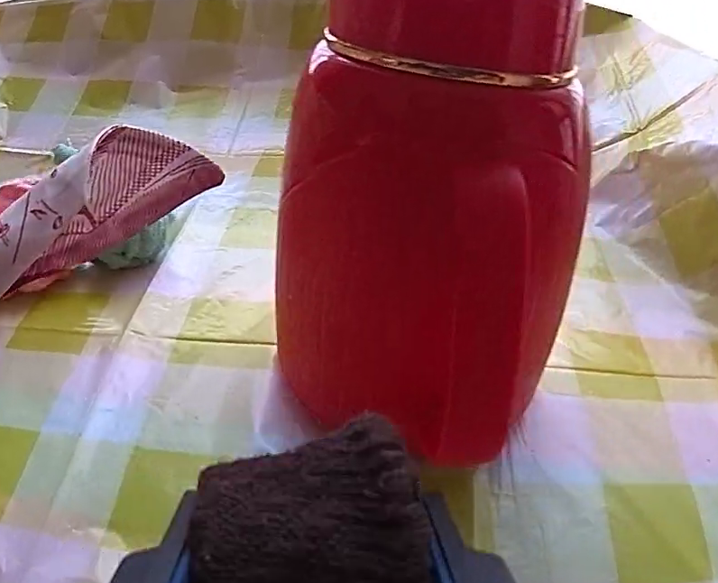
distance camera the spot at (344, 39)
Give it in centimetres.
approx. 17.4 cm
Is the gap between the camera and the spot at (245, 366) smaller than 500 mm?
yes
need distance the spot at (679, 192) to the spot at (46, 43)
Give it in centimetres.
approx. 67.6 cm
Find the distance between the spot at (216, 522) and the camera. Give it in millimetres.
approx. 93 mm
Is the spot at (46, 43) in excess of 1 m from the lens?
no
